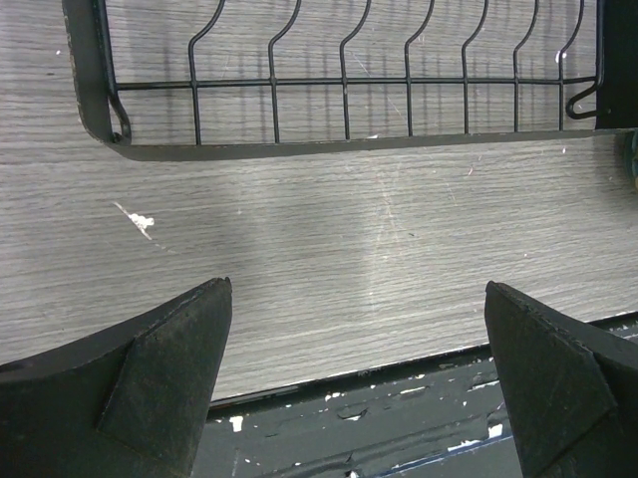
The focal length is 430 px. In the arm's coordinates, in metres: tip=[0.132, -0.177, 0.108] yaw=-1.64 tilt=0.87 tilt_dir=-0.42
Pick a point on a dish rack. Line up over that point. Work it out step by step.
Dish rack: pixel (611, 100)
Going straight down, the gripper lands at: (291, 262)
Error right in the picture ~ 0.196 m
Error up in the picture ~ 0.100 m
Picture right, in the arm's axes = (cos(yaw), sin(yaw)) = (cos(-1.64), sin(-1.64)) = (-0.069, -0.998)
Picture up, in the arm's axes = (-sin(yaw), cos(yaw)) = (0.998, -0.069)
Move = error right * picture right + error up * picture up = 0.196 * (-0.069, -0.998) + 0.100 * (0.998, -0.069) = (0.086, -0.203) m
New position = tip + move = (0.132, -0.177) + (0.086, -0.203) = (0.218, -0.380) m
Length of the move = sqrt(0.086**2 + (-0.203)**2) = 0.220 m
Lined up before moving (within 0.02 m)? 0.220 >= 0.02, so no
